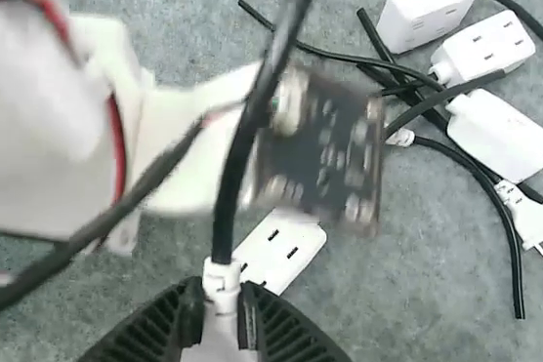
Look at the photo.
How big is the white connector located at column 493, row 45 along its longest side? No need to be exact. 6 cm.
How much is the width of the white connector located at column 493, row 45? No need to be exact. 3 cm.
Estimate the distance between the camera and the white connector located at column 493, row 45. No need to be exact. 24 cm.
